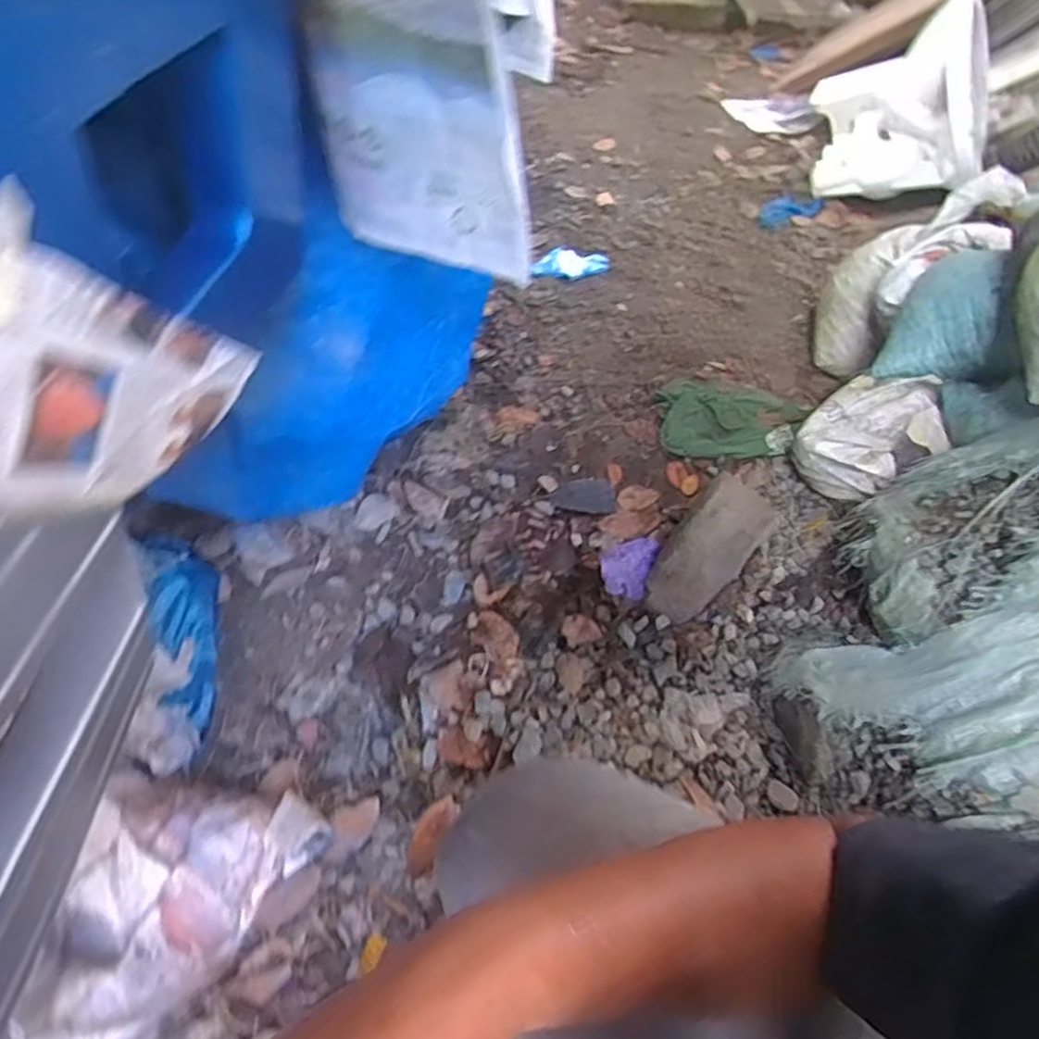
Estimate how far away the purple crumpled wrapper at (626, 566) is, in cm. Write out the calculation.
Edge pixels: (635, 538), (635, 602)
Physical size ≈ 9.9 cm
Size in the image = 602 - 538 = 64 px
Focal length ≈ 700 px
Distance from the camera = focal length * physical size / size in the image = 700 * 9.9 / 64 = 108.3 cm
